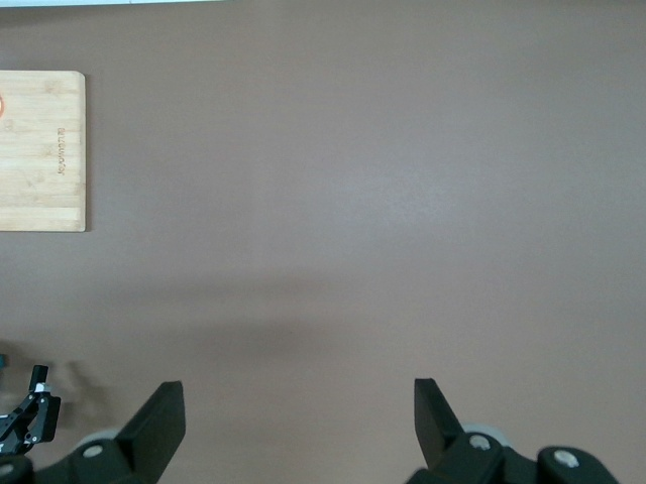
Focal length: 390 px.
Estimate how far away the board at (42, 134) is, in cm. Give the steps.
Actual span ≈ 23.7 cm
Edge pixels: (42, 72), (42, 230)
Span in the image = 230 − 72 = 158 px
Depth = focal length × actual span ÷ span in the image = 390 × 23.7 ÷ 158 = 58.5 cm
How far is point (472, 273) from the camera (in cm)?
58.8
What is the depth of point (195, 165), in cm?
59.4
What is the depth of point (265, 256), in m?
0.59
